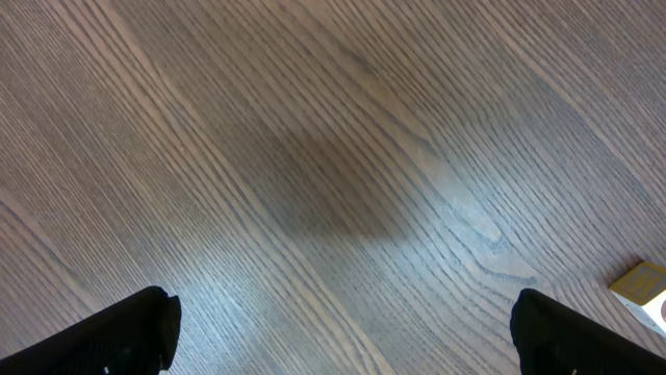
Along the approach vector, what's the offset from the TCP to the wooden cube?
A. 5.8 centimetres
B. 14.0 centimetres
C. 9.0 centimetres
D. 3.7 centimetres
Answer:
C. 9.0 centimetres
How far laterally do the gripper fingers have to travel to be aligned with the wooden cube?
A. 19.1 centimetres right
B. 19.1 centimetres left
Answer:
A. 19.1 centimetres right
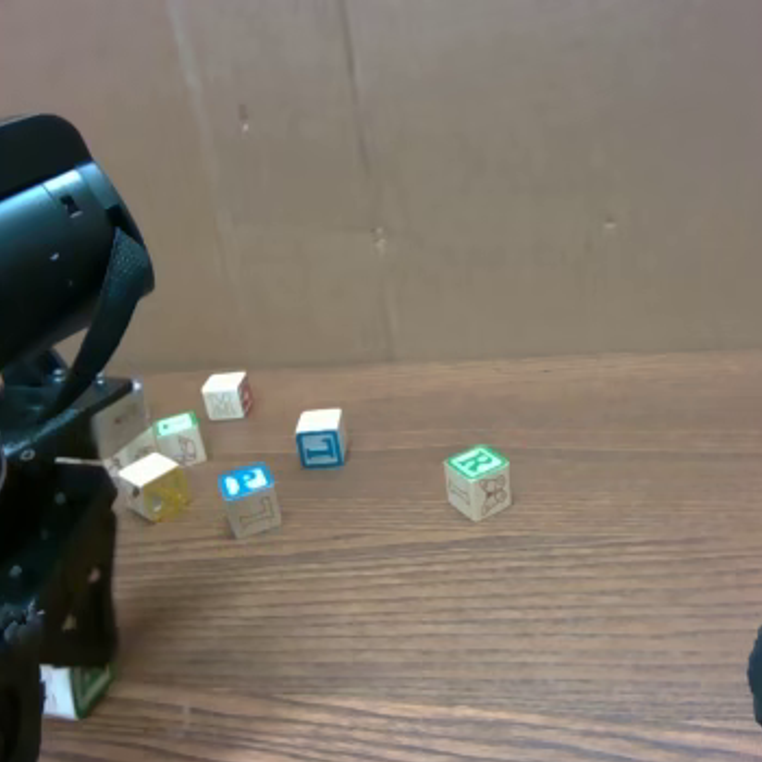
Along the approach vector, what's the offset from the TCP to the blue-faced cube at column 323, row 443?
A. 17.5 centimetres
B. 35.8 centimetres
Answer:
B. 35.8 centimetres
How far laterally do the gripper fingers have to travel to be aligned with the green-faced cube at column 477, row 469?
A. 3.4 centimetres left
B. 3.4 centimetres right
Answer:
B. 3.4 centimetres right
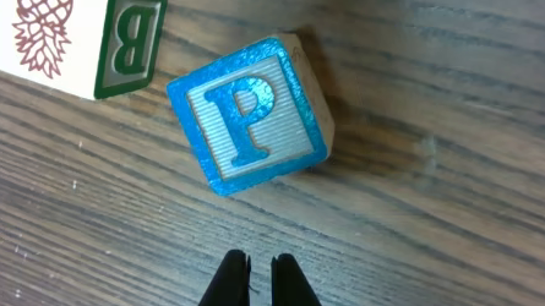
Along the approach vector, what's the offset from the TCP to the blue-faced cube at column 250, row 107 in cm?
Answer:
1.1 centimetres
How far laterally do the gripper fingers have to travel to be aligned with the blue-faced cube at column 250, row 107 in cm?
Answer:
0.5 centimetres left
